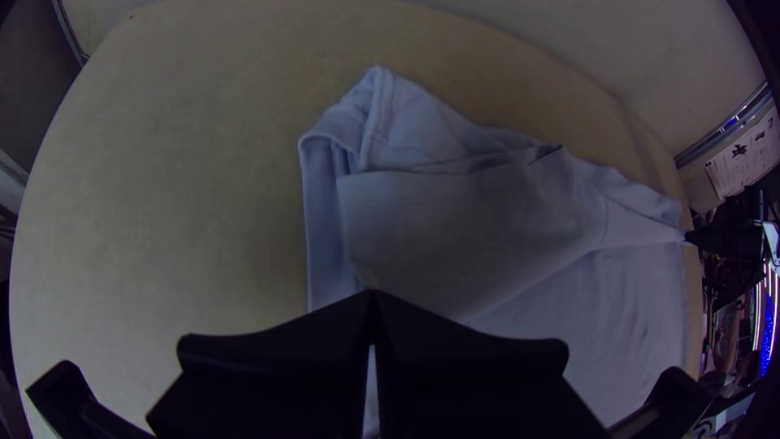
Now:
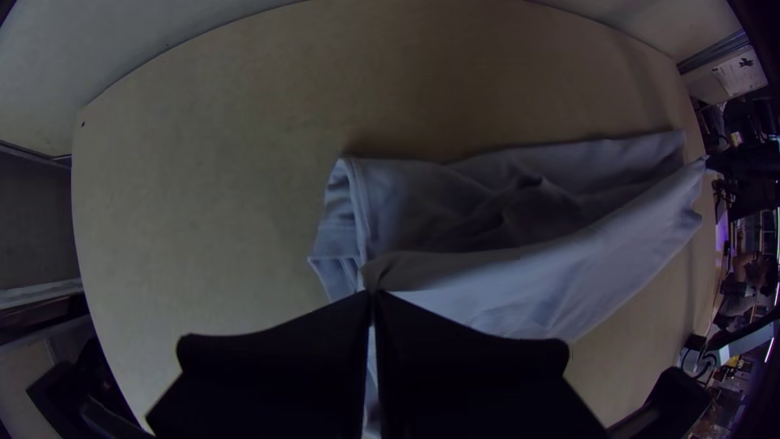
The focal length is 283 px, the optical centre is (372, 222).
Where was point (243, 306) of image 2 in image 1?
[191, 194]
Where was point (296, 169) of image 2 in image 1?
[317, 82]
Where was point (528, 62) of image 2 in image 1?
[543, 90]
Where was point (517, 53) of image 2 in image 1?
[535, 80]
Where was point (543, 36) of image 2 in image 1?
[557, 80]
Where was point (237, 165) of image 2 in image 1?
[259, 66]
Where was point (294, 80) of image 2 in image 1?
[338, 30]
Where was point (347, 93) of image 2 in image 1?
[382, 50]
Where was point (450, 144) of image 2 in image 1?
[471, 112]
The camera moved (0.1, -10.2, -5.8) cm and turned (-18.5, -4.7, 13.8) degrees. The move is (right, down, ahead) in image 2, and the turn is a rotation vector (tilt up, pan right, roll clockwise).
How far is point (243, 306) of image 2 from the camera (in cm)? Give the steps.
In image 1: (191, 194)
Lens distortion: too large to triangulate
Depth ≈ 19.5 cm
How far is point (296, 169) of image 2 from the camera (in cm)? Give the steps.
In image 1: (317, 82)
Lens distortion: too large to triangulate
Depth ≈ 20.3 cm
